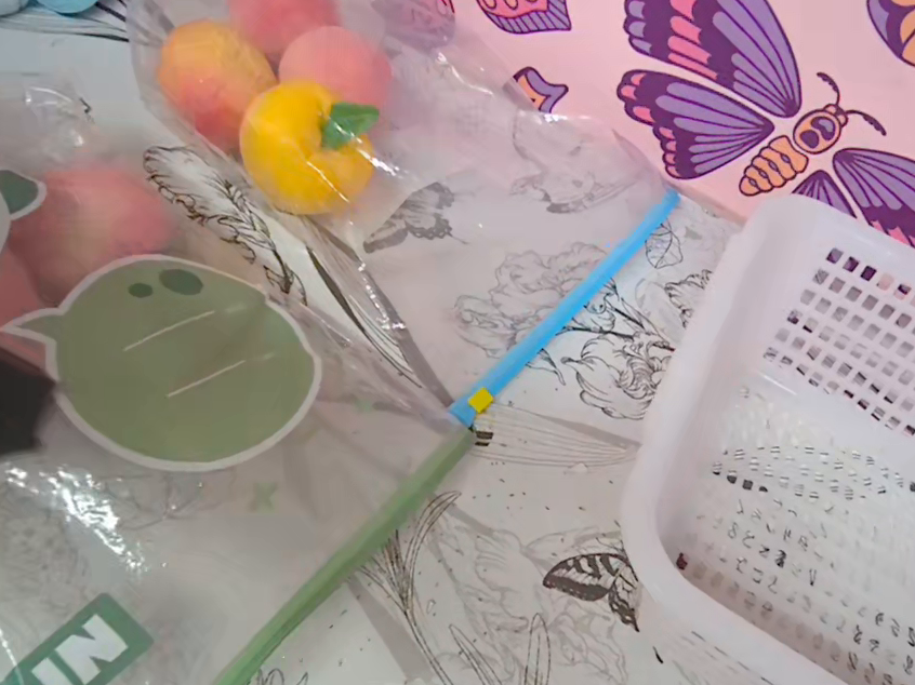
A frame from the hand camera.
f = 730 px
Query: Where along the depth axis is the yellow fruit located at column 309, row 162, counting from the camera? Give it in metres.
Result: About 0.409 m.
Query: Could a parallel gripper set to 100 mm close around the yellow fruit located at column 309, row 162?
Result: Yes.
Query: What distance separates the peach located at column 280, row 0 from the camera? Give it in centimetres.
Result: About 46.4 cm.
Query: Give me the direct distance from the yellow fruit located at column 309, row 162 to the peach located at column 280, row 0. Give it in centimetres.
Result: About 13.0 cm.
